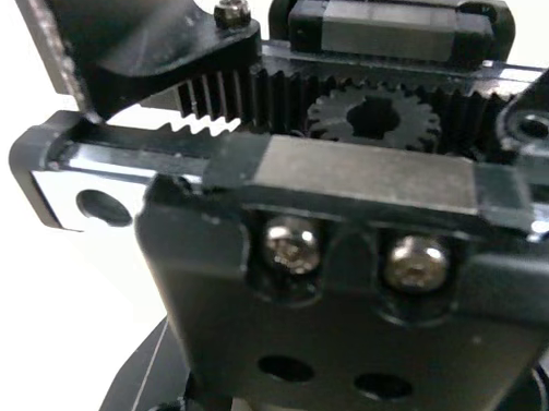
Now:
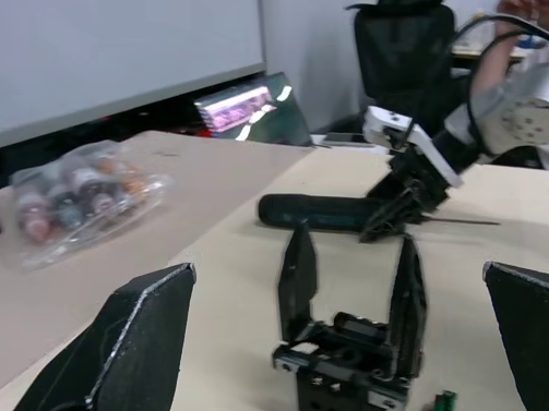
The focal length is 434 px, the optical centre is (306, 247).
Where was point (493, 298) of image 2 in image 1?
on the gripper
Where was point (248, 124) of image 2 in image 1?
out of view
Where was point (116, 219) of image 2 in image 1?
out of view
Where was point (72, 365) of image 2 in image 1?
on the gripper
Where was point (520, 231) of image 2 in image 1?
out of view
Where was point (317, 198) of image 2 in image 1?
out of view
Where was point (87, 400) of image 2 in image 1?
on the gripper
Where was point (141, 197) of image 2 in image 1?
out of view
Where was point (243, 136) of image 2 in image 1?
out of view
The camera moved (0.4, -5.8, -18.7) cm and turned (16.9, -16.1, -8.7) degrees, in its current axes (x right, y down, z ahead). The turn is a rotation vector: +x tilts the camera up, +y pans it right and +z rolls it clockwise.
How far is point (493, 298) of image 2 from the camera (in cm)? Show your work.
Match in image 1: it moves with the camera, so can't triangulate
Depth ≈ 9.8 cm
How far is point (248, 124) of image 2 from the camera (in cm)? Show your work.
Match in image 1: out of view, so can't triangulate
Depth ≈ 96.2 cm
